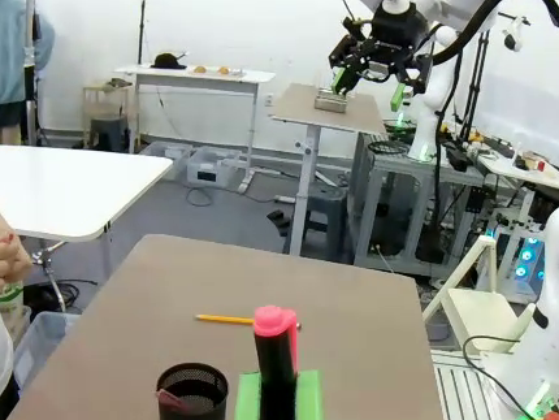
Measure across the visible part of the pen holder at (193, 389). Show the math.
Actual span ≈ 7.2 cm
Opposite edges: (160, 414), (224, 414)
Apparent span = 224 - 160 = 64 px
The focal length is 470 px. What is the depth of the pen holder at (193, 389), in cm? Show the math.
Depth = focal length * actual span / apparent span = 470 * 7.2 / 64 = 52.9 cm
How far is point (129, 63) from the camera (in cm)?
395.2
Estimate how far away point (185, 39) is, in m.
3.81
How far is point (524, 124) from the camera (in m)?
2.26
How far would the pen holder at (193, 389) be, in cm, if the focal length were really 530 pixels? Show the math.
Depth = focal length * actual span / apparent span = 530 * 7.2 / 64 = 59.6 cm
